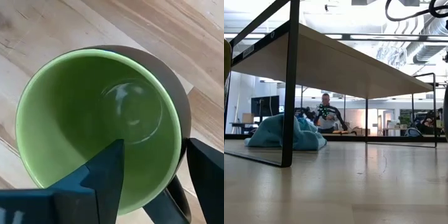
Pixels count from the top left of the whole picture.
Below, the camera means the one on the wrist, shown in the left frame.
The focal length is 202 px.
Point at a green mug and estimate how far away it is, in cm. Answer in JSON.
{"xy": [91, 118], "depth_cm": 14.6}
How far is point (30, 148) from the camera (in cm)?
10.2
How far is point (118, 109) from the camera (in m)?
0.16
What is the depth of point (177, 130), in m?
0.08
